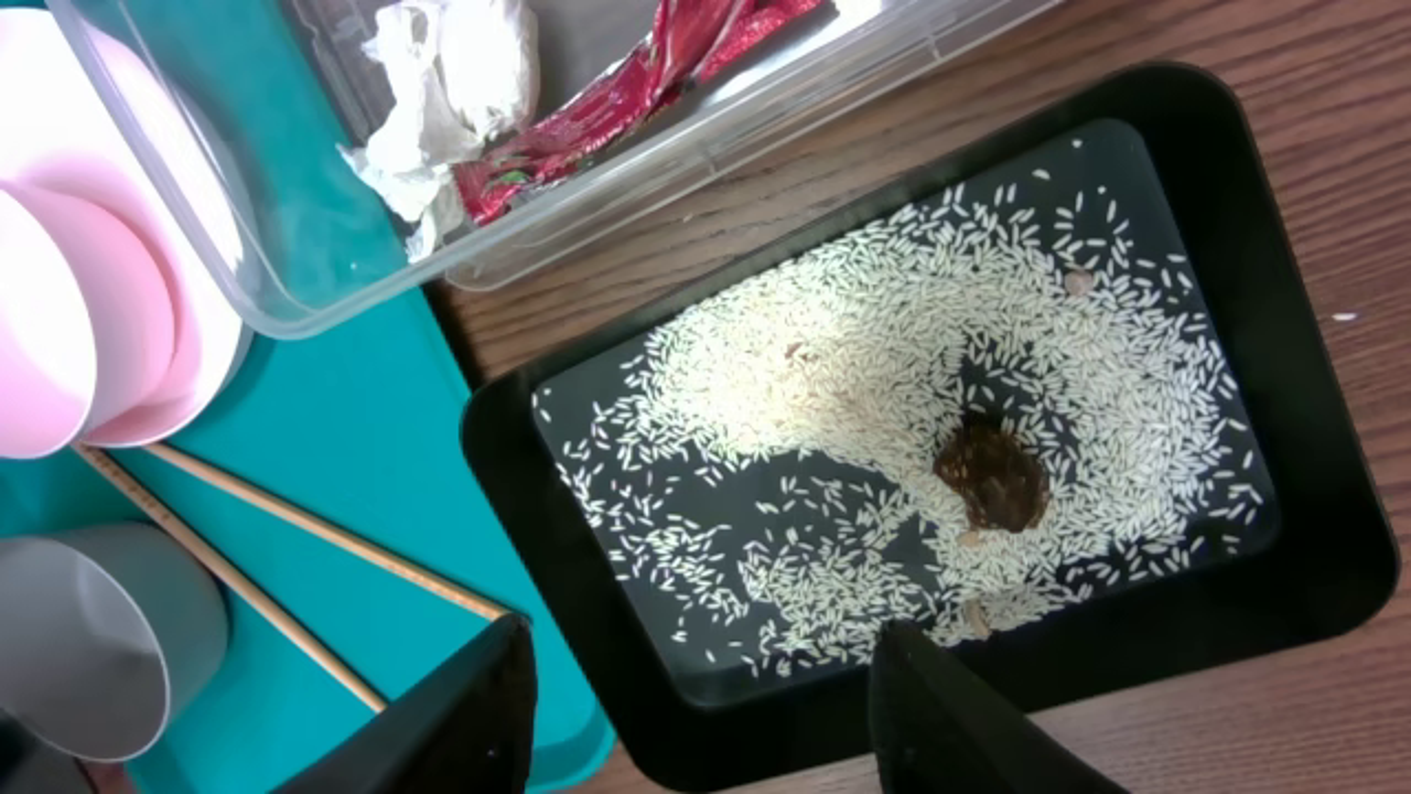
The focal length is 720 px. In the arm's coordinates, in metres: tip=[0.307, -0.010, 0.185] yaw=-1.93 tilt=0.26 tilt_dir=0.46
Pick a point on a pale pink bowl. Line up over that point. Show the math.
Pale pink bowl: pixel (111, 261)
Where the gripper would land: (796, 362)
Error right in the image ≈ -0.278 m
Error up in the image ≈ 0.038 m
Image right, in the arm's axes = (cos(yaw), sin(yaw)) = (cos(-1.93), sin(-1.93)) = (-0.352, -0.936)
Image up, in the arm's axes = (-sin(yaw), cos(yaw)) = (0.936, -0.352)
Move = error right · image right + error up · image up = -0.278 · (-0.352, -0.936) + 0.038 · (0.936, -0.352) = (0.133, 0.247) m
Goal = tip + move = (0.307, -0.010) + (0.133, 0.247) = (0.440, 0.237) m
Length of the move = √(0.133² + 0.247²) = 0.281 m
Lined up before the move (within 0.02 m)? 0.281 ≥ 0.02, so no
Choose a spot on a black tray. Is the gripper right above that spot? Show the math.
Black tray: pixel (1286, 596)
Where the gripper would land: (796, 362)
Error right in the image ≈ 0.175 m
Error up in the image ≈ -0.074 m
Image right, in the arm's axes = (cos(yaw), sin(yaw)) = (cos(-1.93), sin(-1.93)) = (-0.352, -0.936)
Image up, in the arm's axes = (-sin(yaw), cos(yaw)) = (0.936, -0.352)
Move = error right · image right + error up · image up = 0.175 · (-0.352, -0.936) + (-0.074) · (0.936, -0.352) = (-0.131, -0.138) m
Goal = tip + move = (0.307, -0.010) + (-0.131, -0.138) = (0.176, -0.148) m
Length of the move = √((-0.131)² + (-0.138)²) = 0.190 m
Lined up (within 0.02 m)? 0.190 ≥ 0.02, so no
